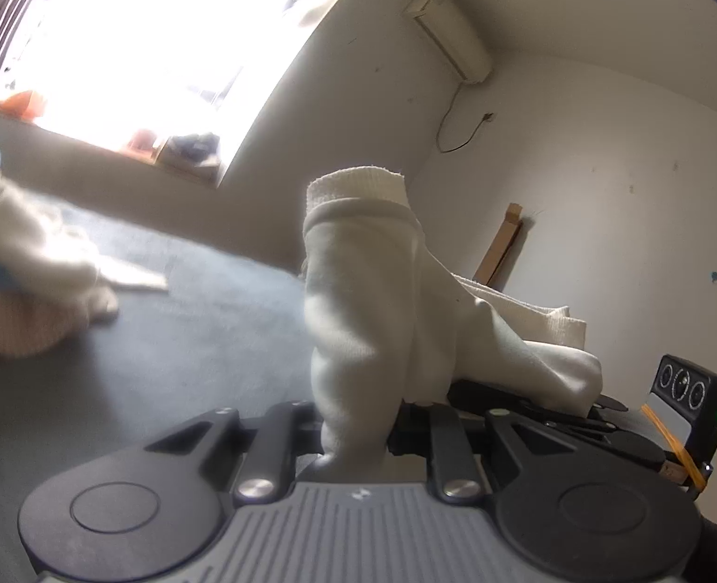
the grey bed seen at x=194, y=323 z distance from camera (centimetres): 67
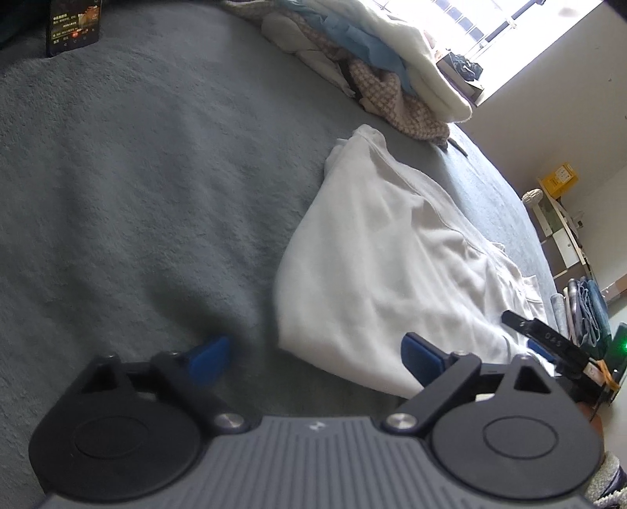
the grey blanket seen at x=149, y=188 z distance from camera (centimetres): 16
